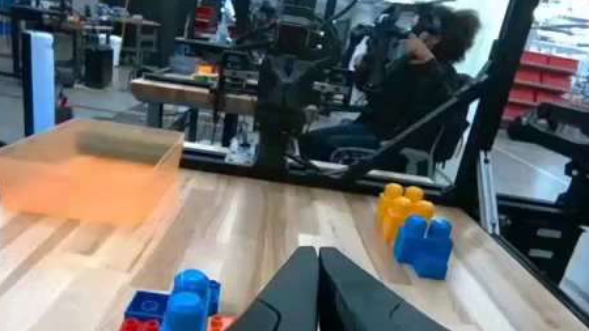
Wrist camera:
The camera is separated from the small blue block at pixel <183, 321> by 29.9 cm.
Compared with the jaws, the blue two-stud block at pixel <423, 249> is off to the right.
To point right at the small blue block at pixel <183, 321>, I need to shift 8.0 cm to the left and 13.0 cm down.
The forward distance from the fingertips along the approach axis to the blue two-stud block at pixel <423, 249> is 37.4 cm.
